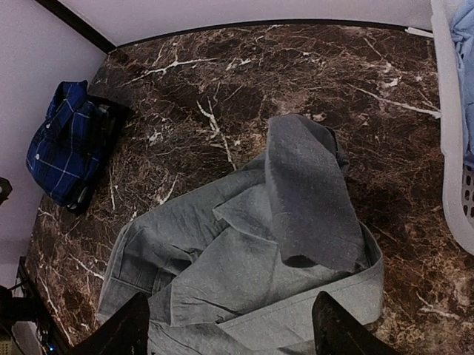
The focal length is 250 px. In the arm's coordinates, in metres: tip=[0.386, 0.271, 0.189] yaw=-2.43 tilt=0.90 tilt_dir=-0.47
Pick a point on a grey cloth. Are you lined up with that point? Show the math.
Grey cloth: pixel (206, 253)
Where the gripper would land if it went straight down: (293, 286)
Error right in the picture ≈ -0.088 m
Error up in the picture ≈ 0.032 m
Picture right, in the arm's axes = (cos(yaw), sin(yaw)) = (cos(-2.43), sin(-2.43)) = (-0.757, -0.653)
Picture up, in the arm's axes = (-sin(yaw), cos(yaw)) = (0.653, -0.757)
Move = error right × picture right + error up × picture up = -0.088 × (-0.757, -0.653) + 0.032 × (0.653, -0.757) = (0.088, 0.033) m
New position = tip + move = (0.386, 0.271) + (0.088, 0.033) = (0.474, 0.304) m
Length of the move = √(0.088² + 0.033²) = 0.094 m
Lined up (within 0.02 m)? 0.094 ≥ 0.02, so no
